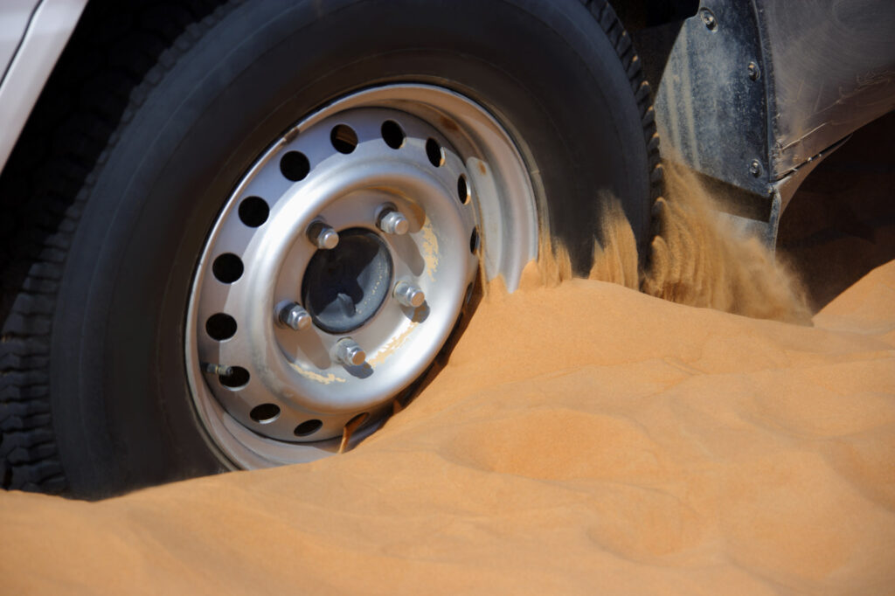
the wheel center cap at <347, 281> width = 0.109 m
Distance (the silver steel wheel rim at <359, 202>, the wheel center cap at <347, 281>) = 0.081 m
length (the silver steel wheel rim at <359, 202>) = 0.423 m
